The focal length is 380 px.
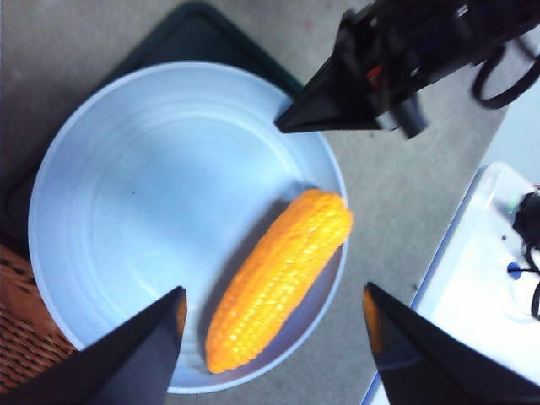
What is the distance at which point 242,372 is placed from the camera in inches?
10.37

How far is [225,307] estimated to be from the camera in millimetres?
266

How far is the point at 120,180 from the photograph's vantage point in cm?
28.5

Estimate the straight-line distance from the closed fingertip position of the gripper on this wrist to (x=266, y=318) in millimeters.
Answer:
145

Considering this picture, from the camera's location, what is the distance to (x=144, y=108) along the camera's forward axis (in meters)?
0.282

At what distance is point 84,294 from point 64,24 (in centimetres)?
24.5

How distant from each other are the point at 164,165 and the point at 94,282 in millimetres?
97

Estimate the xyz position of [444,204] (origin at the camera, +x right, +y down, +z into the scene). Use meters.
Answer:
(0.187, 0.002, 0.429)

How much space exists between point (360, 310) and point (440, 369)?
0.314 m

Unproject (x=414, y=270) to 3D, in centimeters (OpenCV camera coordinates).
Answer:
(14.5, 7.1, 40.3)

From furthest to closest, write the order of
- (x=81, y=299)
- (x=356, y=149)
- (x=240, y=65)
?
(x=356, y=149) > (x=240, y=65) > (x=81, y=299)

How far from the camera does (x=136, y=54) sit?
0.354 meters

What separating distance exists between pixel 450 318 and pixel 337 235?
8.32 inches

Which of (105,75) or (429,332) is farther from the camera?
(105,75)

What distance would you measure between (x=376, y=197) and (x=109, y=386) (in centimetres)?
36.1

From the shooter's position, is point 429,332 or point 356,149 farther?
point 356,149

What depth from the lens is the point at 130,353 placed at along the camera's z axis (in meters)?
0.084

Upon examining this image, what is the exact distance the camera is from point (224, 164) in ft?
1.007

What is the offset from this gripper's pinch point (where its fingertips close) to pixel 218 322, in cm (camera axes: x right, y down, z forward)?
(-4.1, 5.3, 14.1)

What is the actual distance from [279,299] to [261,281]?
1.7 centimetres

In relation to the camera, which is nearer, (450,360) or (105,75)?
(450,360)

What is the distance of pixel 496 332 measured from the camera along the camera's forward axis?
415 millimetres

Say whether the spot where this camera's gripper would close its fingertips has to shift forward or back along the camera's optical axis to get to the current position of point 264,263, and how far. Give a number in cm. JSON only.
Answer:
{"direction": "forward", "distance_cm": 14.3}

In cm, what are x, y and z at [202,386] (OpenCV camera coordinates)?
(-4.8, 12.0, 25.1)

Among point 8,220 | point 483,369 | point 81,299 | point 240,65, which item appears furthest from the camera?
point 240,65

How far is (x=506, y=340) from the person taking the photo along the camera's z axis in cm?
41.6

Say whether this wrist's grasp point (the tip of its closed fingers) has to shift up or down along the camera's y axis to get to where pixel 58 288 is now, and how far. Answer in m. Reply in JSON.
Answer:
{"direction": "down", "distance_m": 0.024}
